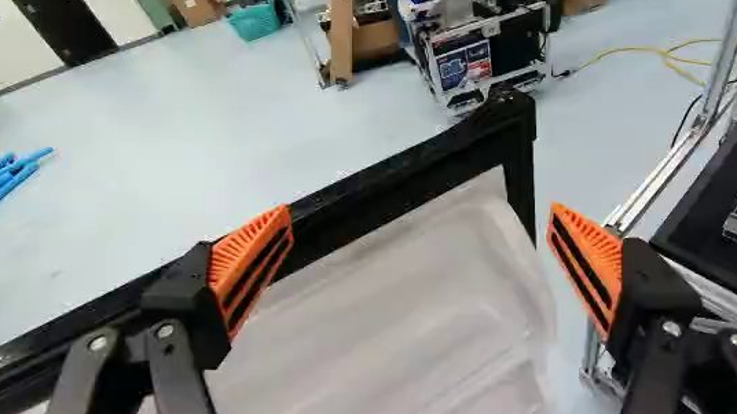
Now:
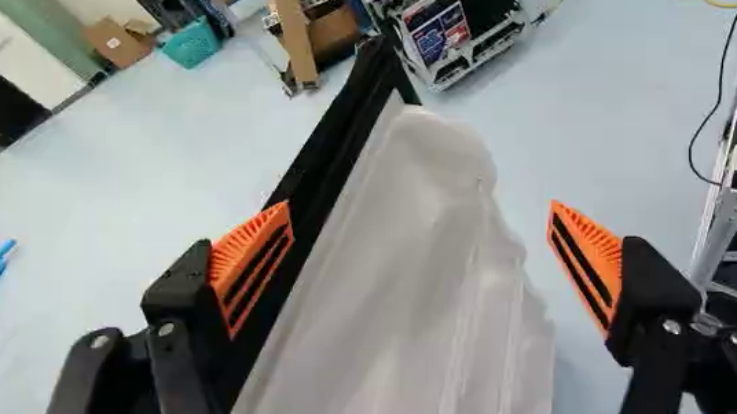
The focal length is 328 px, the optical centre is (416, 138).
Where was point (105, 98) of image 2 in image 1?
[168, 48]
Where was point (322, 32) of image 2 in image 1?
[365, 37]
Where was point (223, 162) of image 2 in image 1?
[246, 129]
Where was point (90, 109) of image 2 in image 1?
[152, 54]
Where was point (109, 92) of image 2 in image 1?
[173, 44]
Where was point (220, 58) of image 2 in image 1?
[275, 39]
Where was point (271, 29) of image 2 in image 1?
[322, 24]
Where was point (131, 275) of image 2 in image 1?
[138, 204]
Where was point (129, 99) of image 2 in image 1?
[188, 55]
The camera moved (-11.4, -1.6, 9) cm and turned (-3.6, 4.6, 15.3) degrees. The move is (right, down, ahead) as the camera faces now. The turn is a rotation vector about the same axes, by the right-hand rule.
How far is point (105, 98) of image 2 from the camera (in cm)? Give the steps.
In image 1: (168, 48)
Lens distortion: small
Without the rotation = (168, 48) rotated by (3.6, -4.6, -15.3) degrees = (101, 97)
Shift in x = 101 − 105 = -4 px, too small to triangulate
Depth ≈ 424.5 cm
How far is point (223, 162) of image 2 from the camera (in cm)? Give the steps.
In image 1: (246, 129)
Lens distortion: small
Without the rotation = (246, 129) rotated by (3.6, -4.6, -15.3) degrees = (213, 159)
Shift in x = 213 − 223 = -10 px
Pixels from centre = 213 − 416 = -203 px
Depth = (focal length × move right − pixels from centre × move ahead) / shift = (328 × (-11.4) − (-203) × 9) / (-10) = (-3739.2 − (-1827)) / (-10) = -1912.2 / (-10) = 191.2 cm
